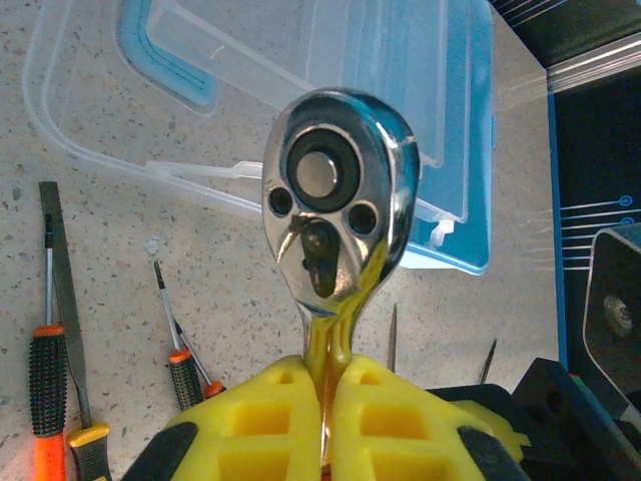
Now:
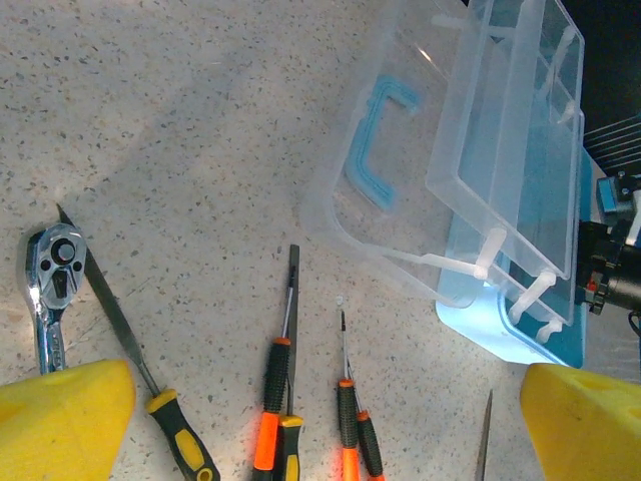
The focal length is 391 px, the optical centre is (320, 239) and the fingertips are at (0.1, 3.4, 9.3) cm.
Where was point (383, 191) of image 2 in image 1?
[195, 79]
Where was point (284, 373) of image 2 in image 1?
[62, 374]
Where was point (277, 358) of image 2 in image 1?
[44, 357]
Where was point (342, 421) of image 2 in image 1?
[181, 405]
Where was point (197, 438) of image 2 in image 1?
out of view
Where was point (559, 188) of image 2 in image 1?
[429, 38]
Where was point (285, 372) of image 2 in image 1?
[63, 372]
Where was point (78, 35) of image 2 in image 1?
out of view
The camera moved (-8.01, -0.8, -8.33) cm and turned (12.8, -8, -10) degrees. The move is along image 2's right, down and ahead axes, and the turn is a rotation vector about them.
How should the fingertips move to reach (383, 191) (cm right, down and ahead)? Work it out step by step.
Same point in image 1: (195, 79)
Lens distortion: small
Corrected for the turn = (195, 79) rotated by (-12.8, 8, 10) degrees = (278, 164)
Shift in x = 278 − 383 = -105 px
Pixels from centre = 278 − 320 = -42 px
Depth = (focal length × move right − pixels from centre × move ahead) ÷ shift = (391 × (-8.01) − (-42) × (-8.33)) ÷ (-105) = (-3131.91 − 349.86) ÷ (-105) = -3481.77 ÷ (-105) = 33.2 cm
Right of the camera = (x − centre x) × depth ÷ focal length = (383 − 320) × 33.2 ÷ 391 = 5.3 cm
Down from the camera = (y − centre y) × depth ÷ focal length = (191 − 239) × 33.2 ÷ 391 = -4.1 cm
Offset = (right, down, depth) − fingertips = (5.3, -4.1, 33.2) − (0.1, 3.4, 9.3) = (5.2, -7.5, 23.9) cm
Would the fingertips close on that exact spot? no
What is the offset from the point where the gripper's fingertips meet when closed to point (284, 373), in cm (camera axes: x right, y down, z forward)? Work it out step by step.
Same point in image 1: (62, 374)
Lens distortion: small
Corrected for the turn = (62, 374) rotated by (-12.8, 8, 10) degrees = (89, 419)
Shift in x = 89 − 284 = -195 px
Pixels from centre = 89 − 320 = -231 px
Depth = (focal length × move right − pixels from centre × move ahead) ÷ shift = (391 × (-8.01) − (-231) × (-8.33)) ÷ (-195) = (-3131.91 − 1924.23) ÷ (-195) = -5056.14 ÷ (-195) = 25.9 cm
Right of the camera = (x − centre x) × depth ÷ focal length = (284 − 320) × 25.9 ÷ 391 = -2.4 cm
Down from the camera = (y − centre y) × depth ÷ focal length = (373 − 239) × 25.9 ÷ 391 = 8.9 cm
Offset = (right, down, depth) − fingertips = (-2.4, 8.9, 25.9) − (0.1, 3.4, 9.3) = (-2.5, 5.5, 16.6) cm
Would the fingertips close on that exact spot? no
